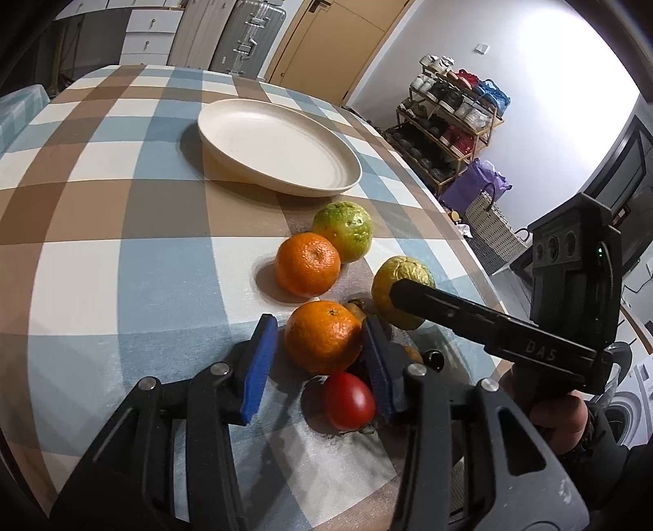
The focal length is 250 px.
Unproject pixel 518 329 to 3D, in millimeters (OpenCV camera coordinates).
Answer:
(96, 36, 90)

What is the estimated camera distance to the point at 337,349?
0.368 ft

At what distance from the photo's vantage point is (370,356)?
0.096 m

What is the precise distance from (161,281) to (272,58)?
2.316 m

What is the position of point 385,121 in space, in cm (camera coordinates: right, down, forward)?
(59.8, -123.2, 202.1)

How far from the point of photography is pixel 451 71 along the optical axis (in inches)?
45.76

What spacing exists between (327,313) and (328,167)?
22.7 cm

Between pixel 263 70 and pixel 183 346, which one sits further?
pixel 263 70

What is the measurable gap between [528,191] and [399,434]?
5.634 ft

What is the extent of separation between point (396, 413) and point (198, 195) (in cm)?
19.4

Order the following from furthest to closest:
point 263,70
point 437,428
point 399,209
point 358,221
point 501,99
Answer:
point 263,70 > point 501,99 > point 399,209 > point 358,221 > point 437,428

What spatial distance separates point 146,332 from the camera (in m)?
0.105

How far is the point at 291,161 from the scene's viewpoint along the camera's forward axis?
0.886 ft

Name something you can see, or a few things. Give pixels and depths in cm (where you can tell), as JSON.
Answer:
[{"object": "red tomato", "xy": [349, 400], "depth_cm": 11.2}, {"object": "checked bench", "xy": [102, 204]}, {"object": "cream plate", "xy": [282, 147], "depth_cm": 28.1}]

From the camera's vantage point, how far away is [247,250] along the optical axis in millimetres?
171

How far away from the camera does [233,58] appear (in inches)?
45.76

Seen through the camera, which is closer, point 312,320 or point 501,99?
point 312,320

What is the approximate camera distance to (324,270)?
0.151 m
